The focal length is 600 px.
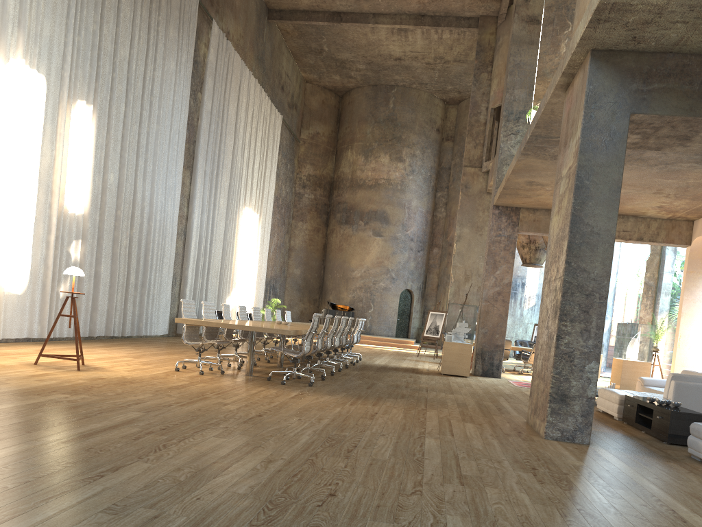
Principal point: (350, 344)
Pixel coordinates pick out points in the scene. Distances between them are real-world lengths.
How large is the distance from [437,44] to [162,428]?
22076 millimetres

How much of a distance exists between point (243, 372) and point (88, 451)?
5.44 m

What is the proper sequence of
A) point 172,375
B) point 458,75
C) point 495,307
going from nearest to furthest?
1. point 172,375
2. point 495,307
3. point 458,75

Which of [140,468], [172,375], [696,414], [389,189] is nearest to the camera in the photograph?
[140,468]

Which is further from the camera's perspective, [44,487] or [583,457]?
[583,457]

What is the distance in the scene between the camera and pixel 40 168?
33.1 ft

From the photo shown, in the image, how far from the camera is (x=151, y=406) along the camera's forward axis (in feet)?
18.2

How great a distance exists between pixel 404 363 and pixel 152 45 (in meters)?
9.36

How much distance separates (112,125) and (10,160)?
3.09 meters

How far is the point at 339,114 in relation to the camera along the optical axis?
29.1 meters

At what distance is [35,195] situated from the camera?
10.0 m

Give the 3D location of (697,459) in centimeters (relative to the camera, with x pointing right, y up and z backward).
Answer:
(331, -109, -575)

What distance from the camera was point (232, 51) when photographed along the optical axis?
1788cm

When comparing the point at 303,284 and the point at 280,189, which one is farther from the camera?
the point at 303,284

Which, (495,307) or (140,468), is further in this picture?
(495,307)

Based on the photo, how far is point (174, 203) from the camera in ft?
50.0

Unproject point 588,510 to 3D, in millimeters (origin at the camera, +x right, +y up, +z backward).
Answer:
(1434, -996, -3638)

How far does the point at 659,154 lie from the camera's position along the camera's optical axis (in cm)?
883

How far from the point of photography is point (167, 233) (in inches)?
590

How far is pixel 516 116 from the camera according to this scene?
44.0ft

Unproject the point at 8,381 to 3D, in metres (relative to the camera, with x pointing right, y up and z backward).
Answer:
(-3.47, -0.37, -6.10)

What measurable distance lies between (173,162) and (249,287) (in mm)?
7668

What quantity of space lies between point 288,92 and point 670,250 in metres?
17.5
